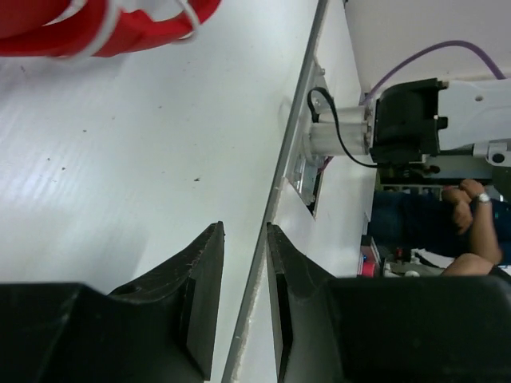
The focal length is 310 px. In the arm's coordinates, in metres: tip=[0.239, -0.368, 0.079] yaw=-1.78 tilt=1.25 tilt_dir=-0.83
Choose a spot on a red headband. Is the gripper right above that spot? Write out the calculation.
Red headband: pixel (66, 37)
Spot straight below the gripper: (131, 224)
Error right in the image ≈ -0.063 m
Error up in the image ≈ 0.075 m
Image right, in the arm's axes = (cos(yaw), sin(yaw)) = (cos(-1.78), sin(-1.78)) = (-0.208, -0.978)
Image up, in the arm's axes = (-sin(yaw), cos(yaw)) = (0.978, -0.208)
Move = error right × image right + error up × image up = -0.063 × (-0.208, -0.978) + 0.075 × (0.978, -0.208) = (0.086, 0.046) m
Target = tip + move = (0.239, -0.368) + (0.086, 0.046) = (0.325, -0.322) m
Distance to move = √(0.086² + 0.046²) = 0.098 m
Lined up (within 0.02 m)? 0.098 ≥ 0.02, so no
